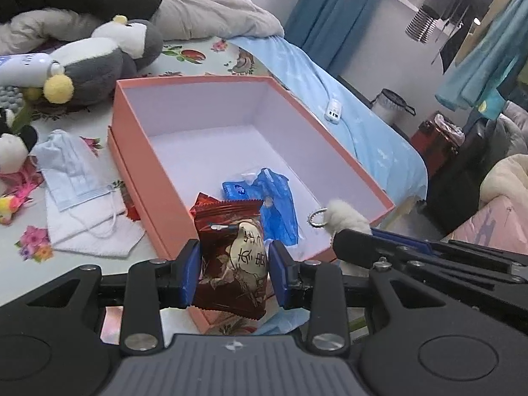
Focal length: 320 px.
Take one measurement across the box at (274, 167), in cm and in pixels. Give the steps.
True span ~ 37.7 cm
Opposite edges: (116, 165), (363, 169)
Span in the image = sqrt((363 - 116)**2 + (169 - 165)**2) = 247 px
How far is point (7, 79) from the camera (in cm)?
42.2
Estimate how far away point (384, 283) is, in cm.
8.4
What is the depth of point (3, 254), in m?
0.305
